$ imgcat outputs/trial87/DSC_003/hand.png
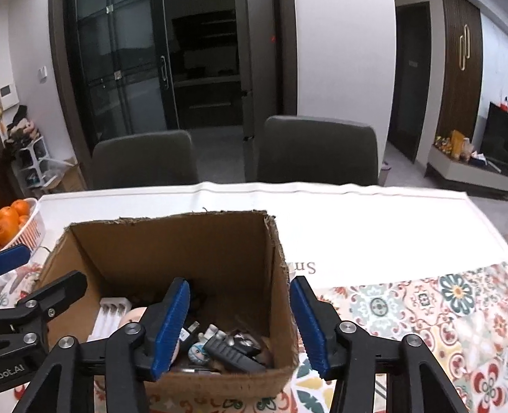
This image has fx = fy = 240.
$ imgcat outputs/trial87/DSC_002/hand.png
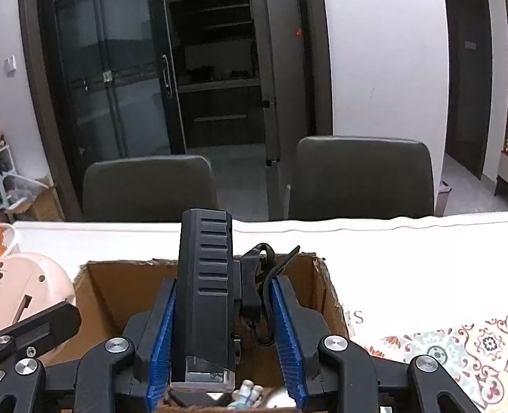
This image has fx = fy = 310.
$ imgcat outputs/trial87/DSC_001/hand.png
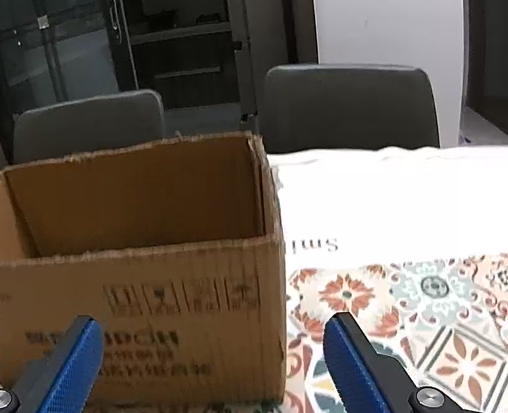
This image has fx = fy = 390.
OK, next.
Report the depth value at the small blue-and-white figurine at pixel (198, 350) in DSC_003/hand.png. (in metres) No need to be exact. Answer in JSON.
{"answer_m": 0.22}
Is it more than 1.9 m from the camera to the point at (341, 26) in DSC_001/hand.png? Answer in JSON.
{"answer": false}
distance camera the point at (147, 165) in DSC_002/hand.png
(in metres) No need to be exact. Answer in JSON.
{"answer_m": 0.71}
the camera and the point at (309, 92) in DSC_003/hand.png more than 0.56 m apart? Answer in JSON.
{"answer": true}
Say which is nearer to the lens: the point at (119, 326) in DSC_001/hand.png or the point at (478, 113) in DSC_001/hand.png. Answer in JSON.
{"answer": "point at (119, 326) in DSC_001/hand.png"}
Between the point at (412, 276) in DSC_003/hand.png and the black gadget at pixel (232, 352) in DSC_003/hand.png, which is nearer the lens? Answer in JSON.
{"answer": "black gadget at pixel (232, 352) in DSC_003/hand.png"}
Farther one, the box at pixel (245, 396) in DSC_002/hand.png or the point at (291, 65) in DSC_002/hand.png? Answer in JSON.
{"answer": "point at (291, 65) in DSC_002/hand.png"}
